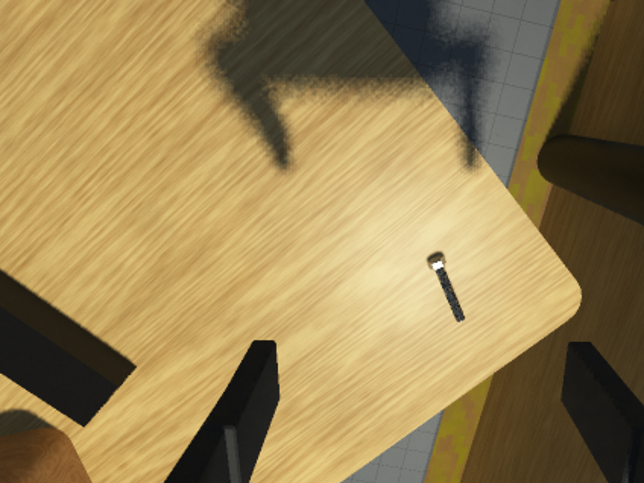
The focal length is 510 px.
* **the bin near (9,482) alignment move from the tool axis (cm):** left: 22.4, down: 12.7
* **sideways move to the block (cm):** left: 21.4
* **lateral move to align with the bolt near (447,286) (cm):** right: 2.4
* **the point at (53,193) left/right from fingers (cm):** left: 19.7
* **gripper nearer the point at (88,148) vs the point at (371,298):** point at (371,298)
